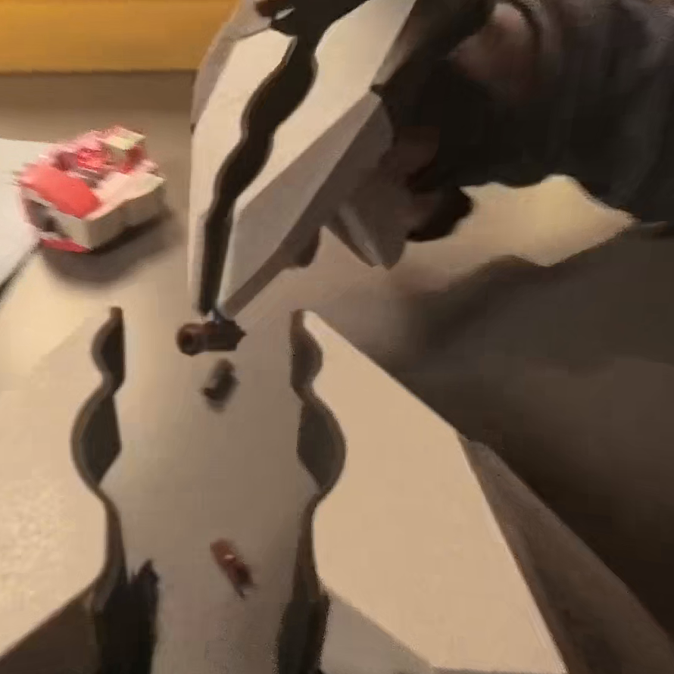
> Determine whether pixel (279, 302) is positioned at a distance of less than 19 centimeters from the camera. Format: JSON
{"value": false}
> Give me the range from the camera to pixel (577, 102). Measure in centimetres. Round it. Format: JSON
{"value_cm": 26}
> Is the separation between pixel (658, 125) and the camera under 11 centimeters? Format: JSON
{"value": false}
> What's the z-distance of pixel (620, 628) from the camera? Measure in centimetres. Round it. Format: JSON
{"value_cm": 7}
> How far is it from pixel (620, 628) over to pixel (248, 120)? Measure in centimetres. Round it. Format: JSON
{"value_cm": 15}
